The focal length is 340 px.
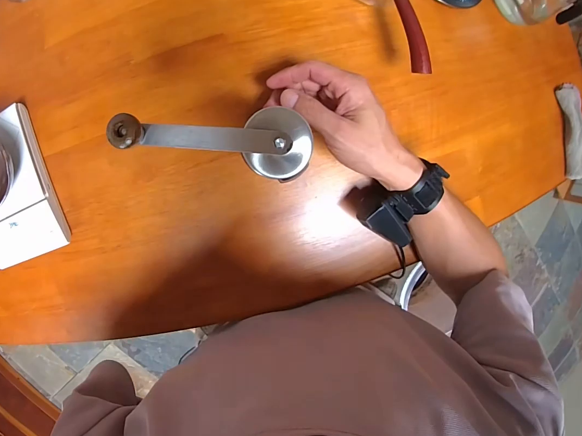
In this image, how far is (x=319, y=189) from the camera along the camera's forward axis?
360 mm

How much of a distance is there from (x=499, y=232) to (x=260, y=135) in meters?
1.362

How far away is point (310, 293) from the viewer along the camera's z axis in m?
0.381

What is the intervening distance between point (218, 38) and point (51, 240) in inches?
11.77

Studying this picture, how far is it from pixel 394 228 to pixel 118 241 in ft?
0.982

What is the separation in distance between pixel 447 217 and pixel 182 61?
32.2 centimetres

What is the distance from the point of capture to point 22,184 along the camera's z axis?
0.286 m

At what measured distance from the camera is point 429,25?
0.338 metres

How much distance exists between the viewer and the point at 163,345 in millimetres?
1167

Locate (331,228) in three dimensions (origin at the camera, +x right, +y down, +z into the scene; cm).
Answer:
(4.5, 1.2, 36.8)

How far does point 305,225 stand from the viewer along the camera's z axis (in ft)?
1.196

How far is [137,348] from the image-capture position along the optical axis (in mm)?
1146

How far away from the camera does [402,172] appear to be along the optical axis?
0.970ft

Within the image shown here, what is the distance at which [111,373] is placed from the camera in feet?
1.005

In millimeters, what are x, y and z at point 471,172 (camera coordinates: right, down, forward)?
(234, -46, 380)

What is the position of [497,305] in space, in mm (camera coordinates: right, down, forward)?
(207, 92, 275)
